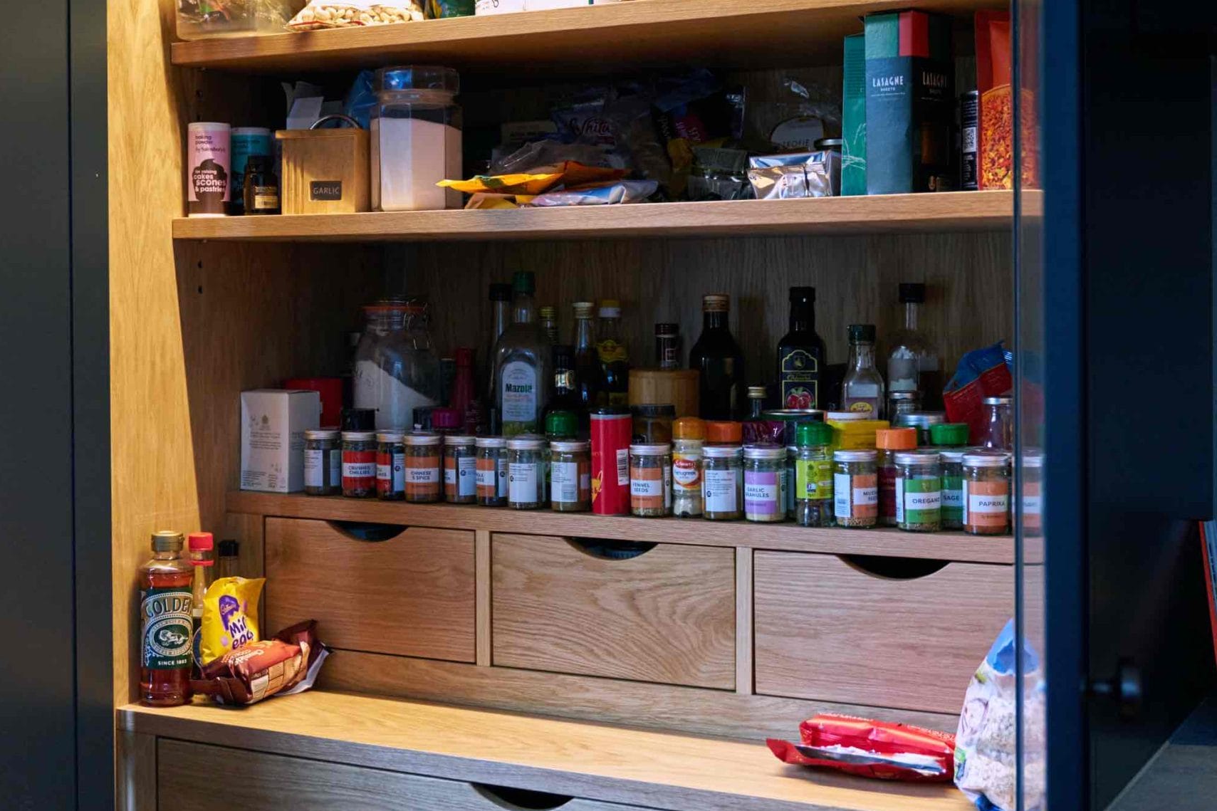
[request] Please determine how far apart the dark glass bottle at (716, 362) and the plastic food packet at (1002, 729) are. Give it in metres.
[reply] 0.70 m
[request] Say how much deeper the bottle with gold cap at (164, 622) sits than the plastic food packet at (1002, 729). Give it in metres.
[reply] 0.40 m
[request] how far away is the glass jar with white powder at (415, 138) from the camera in this shot
Give it in metres.
[reply] 2.71 m
[request] Along the viewing direction, how far away is the tall clear bottle at (522, 364)? Give it in metres.
[reply] 2.82 m
[request] From the camera, how far is the red snack wrapper at (871, 749)? Give it in metres.
[reply] 2.42 m
[request] Is distance camera to the point at (97, 125) smaller than 1 m? Yes or no?
[reply] no
